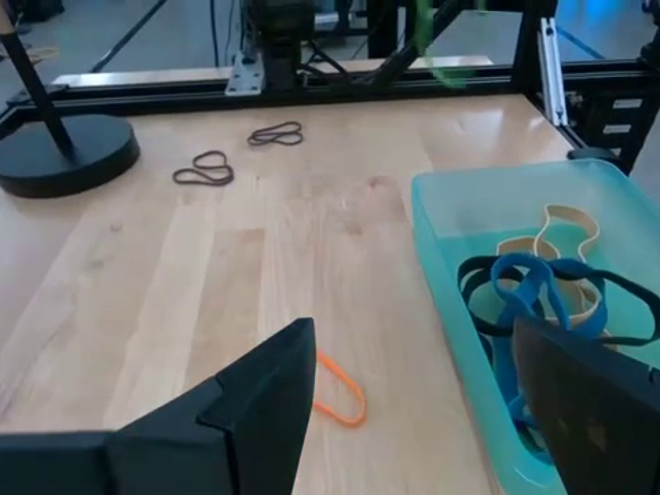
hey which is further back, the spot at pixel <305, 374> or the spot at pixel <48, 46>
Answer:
The spot at pixel <48, 46>.
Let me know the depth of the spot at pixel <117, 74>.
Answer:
74.4 cm.
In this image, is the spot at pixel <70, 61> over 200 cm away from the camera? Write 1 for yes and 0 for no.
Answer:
1
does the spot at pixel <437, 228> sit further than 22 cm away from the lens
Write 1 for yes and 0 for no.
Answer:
1
